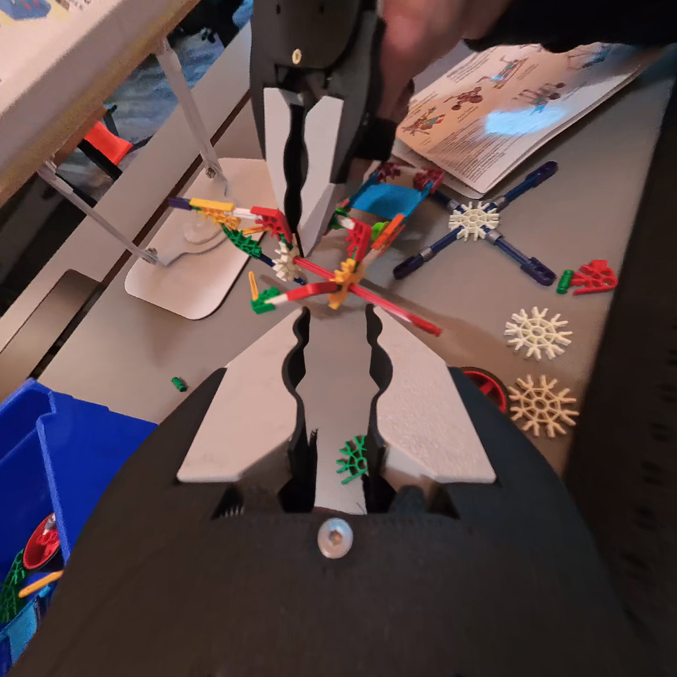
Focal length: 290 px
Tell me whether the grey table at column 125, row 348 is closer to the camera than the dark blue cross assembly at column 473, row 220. no
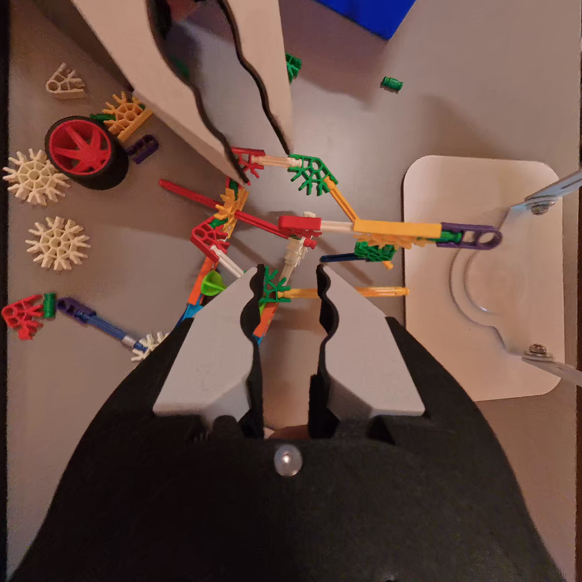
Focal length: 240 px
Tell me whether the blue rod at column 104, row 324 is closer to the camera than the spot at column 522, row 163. yes
